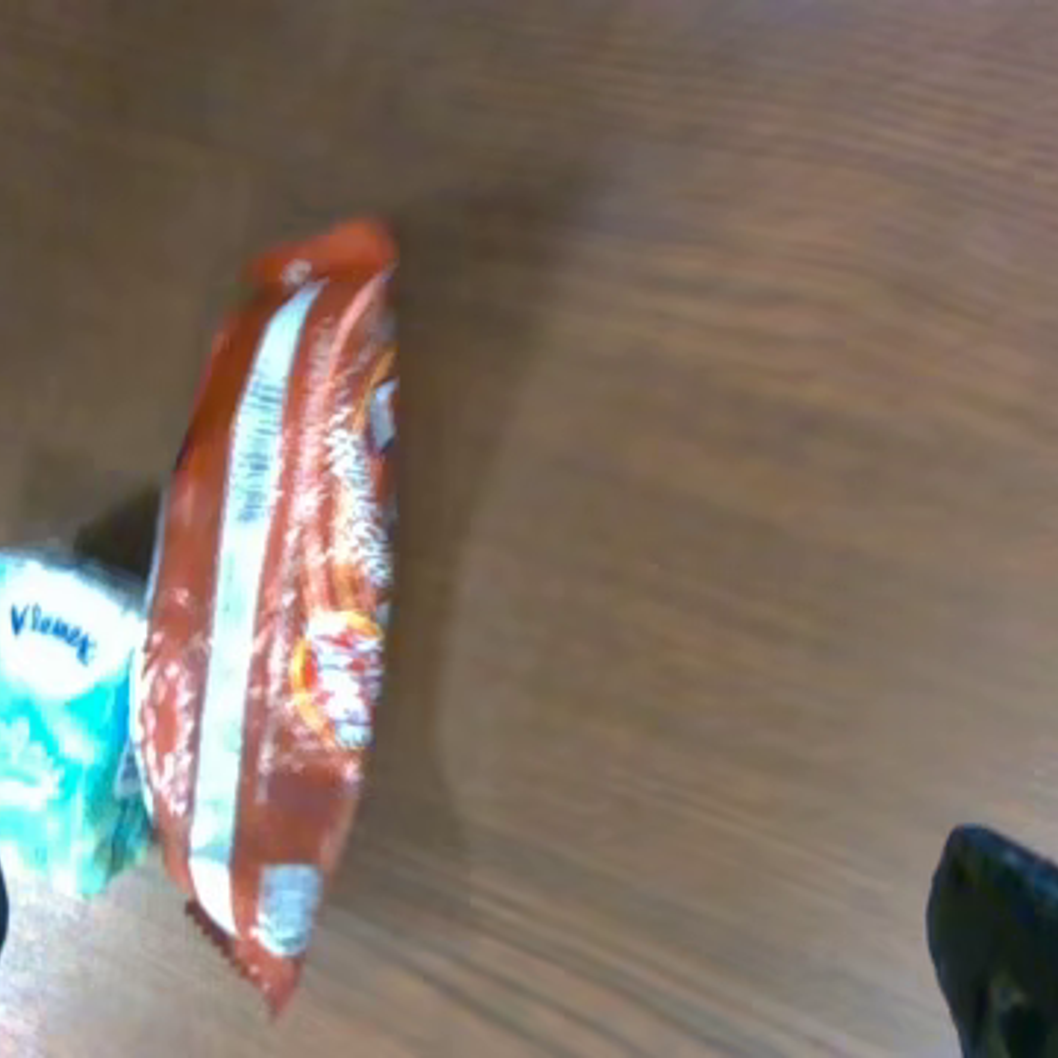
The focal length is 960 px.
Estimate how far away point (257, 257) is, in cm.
24.0
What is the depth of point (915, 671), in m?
0.20
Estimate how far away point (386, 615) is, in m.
0.22
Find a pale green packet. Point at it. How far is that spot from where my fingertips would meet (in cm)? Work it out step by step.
Where the fingertips would meet: pixel (459, 875), depth ≈ 9.5 cm
Pale green packet: pixel (36, 759), depth ≈ 22.8 cm
Forward = object depth - fingertip depth = 22.8 - 9.5 = 13.3 cm
Right of the fingertips ≈ -10.2 cm
Down from the fingertips ≈ 2.1 cm
Straight-line distance = sqrt(forward^2 + right^2 + down^2) = sqrt(13.3^2 + (-10.2)^2 + 2.1^2) = 16.9 cm
